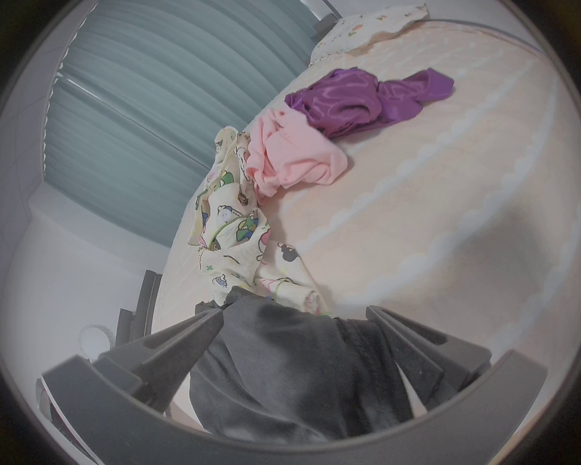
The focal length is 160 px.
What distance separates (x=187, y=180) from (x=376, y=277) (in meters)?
1.94

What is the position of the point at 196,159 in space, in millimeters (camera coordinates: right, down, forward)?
(-953, -737, 1351)

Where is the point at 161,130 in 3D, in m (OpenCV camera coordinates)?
(-1.196, -0.950, 1.029)

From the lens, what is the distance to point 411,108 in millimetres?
126

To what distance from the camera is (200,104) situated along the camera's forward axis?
98.5 centimetres

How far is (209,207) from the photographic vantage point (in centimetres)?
22.5

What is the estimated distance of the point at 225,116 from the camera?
3.696 ft

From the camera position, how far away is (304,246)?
0.17m

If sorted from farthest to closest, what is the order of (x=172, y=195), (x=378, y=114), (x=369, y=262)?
(x=172, y=195) → (x=378, y=114) → (x=369, y=262)

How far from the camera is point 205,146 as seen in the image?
1279mm

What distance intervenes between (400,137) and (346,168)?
0.247 feet

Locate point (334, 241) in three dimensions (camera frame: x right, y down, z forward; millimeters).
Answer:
(43, 9, 150)

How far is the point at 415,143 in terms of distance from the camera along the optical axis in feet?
0.41

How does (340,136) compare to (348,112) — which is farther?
(340,136)

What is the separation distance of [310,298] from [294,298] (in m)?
0.02

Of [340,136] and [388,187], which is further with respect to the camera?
[340,136]

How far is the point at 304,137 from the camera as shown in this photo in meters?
0.17

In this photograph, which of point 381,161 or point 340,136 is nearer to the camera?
point 381,161

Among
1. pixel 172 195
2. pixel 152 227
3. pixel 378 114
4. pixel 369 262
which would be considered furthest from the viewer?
pixel 152 227

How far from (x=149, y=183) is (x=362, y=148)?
2133 millimetres

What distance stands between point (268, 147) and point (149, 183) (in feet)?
6.60

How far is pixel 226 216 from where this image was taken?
0.18 metres

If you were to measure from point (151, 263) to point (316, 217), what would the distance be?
8.867 feet
